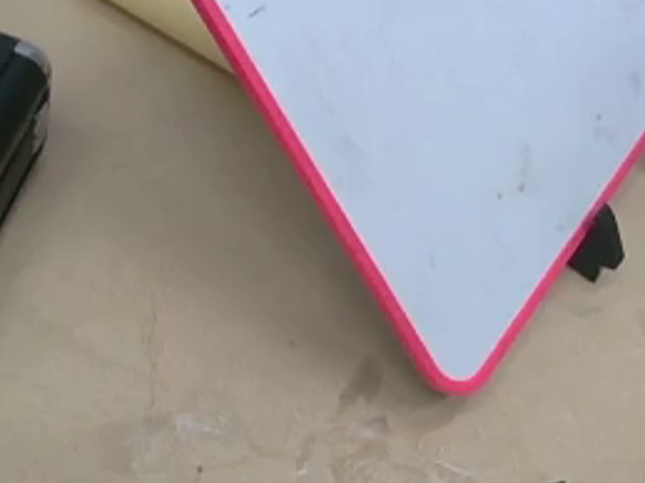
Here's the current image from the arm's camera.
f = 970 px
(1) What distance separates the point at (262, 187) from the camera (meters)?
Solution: around 0.469 m
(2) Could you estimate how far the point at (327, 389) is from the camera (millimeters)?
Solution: around 412 mm
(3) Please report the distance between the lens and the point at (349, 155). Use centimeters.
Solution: around 37.5 cm
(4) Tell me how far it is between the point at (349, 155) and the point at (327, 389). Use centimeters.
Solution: around 10.3 cm
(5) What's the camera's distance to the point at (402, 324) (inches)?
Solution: around 15.1 in
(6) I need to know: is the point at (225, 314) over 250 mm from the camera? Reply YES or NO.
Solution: YES
